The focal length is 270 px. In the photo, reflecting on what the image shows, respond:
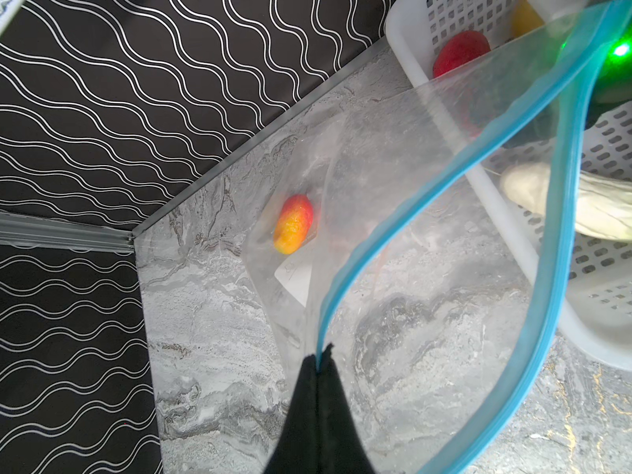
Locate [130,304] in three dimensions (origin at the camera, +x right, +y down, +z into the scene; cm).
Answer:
(-39.3, 13.2, 58.0)

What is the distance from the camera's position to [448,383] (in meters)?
0.295

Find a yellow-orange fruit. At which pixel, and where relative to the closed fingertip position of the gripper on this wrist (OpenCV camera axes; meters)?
(294,223), offset (-0.033, -0.065, 0.292)

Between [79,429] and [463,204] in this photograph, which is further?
[79,429]

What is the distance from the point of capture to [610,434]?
238 millimetres

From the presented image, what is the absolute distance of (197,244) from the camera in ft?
1.592

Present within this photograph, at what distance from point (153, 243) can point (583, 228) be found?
2.110 feet

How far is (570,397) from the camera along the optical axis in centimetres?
25.2

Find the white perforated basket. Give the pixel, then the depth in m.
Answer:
[625,328], 0.181 m

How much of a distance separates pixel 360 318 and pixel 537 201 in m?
0.223

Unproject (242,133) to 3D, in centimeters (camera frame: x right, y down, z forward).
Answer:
(-13.4, -17.8, 48.0)

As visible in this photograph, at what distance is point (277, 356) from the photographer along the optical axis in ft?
1.278

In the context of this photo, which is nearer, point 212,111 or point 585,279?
point 585,279

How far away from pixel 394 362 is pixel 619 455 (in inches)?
7.62

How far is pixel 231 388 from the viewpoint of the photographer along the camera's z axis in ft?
1.366

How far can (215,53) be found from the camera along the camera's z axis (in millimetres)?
350

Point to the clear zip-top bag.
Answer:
(421,267)

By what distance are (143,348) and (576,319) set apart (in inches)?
26.45

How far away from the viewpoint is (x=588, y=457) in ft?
0.797

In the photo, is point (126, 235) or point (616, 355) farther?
point (126, 235)
